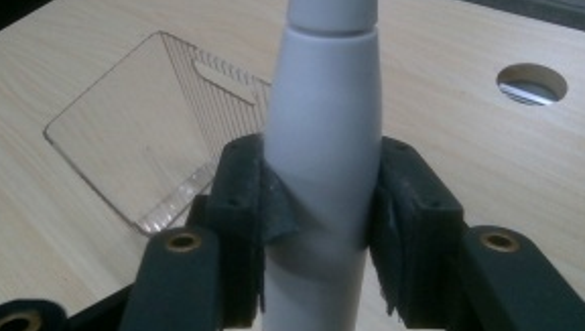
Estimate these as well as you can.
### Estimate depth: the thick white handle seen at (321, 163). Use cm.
The thick white handle seen at (321, 163) sits about 8.5 centimeters away.

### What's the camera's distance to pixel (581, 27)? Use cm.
The camera is 129.5 centimeters from pixel (581, 27).

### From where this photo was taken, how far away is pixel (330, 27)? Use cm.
Roughly 7.7 centimeters from the viewpoint.

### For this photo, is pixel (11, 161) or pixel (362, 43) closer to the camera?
Pixel (362, 43) is closer.

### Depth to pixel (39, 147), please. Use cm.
Looks like 37.5 centimeters.

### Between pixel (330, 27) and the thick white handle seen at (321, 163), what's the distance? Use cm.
Around 2.5 centimeters.

